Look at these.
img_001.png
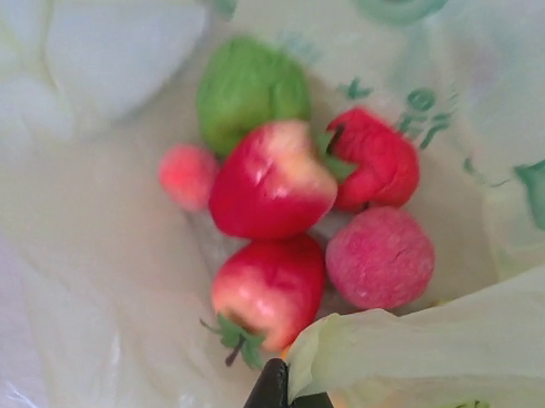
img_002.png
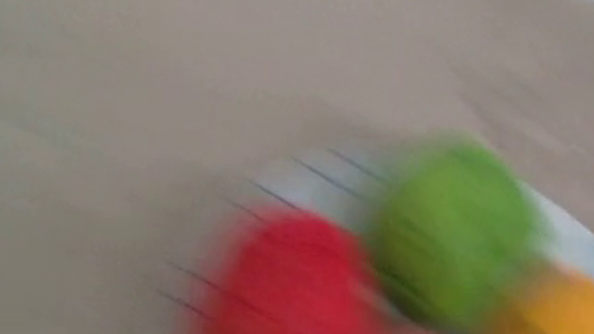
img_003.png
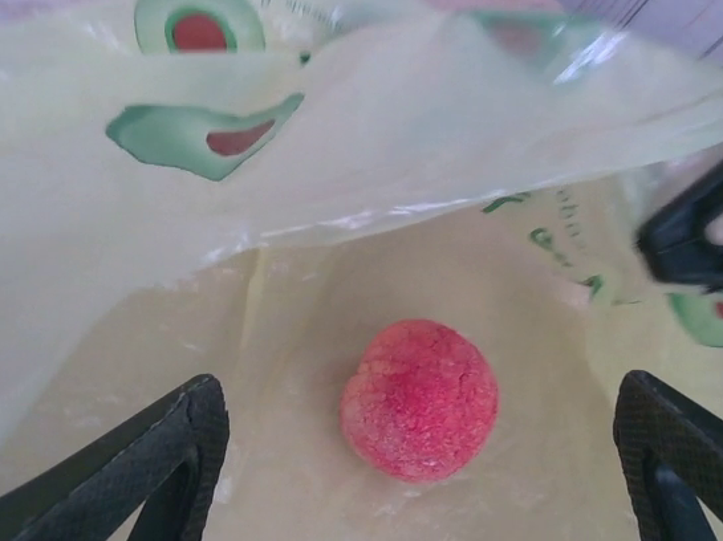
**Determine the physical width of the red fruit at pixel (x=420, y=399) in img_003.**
Approx. 53 millimetres.

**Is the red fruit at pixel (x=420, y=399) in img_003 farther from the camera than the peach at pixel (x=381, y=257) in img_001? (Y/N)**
N.

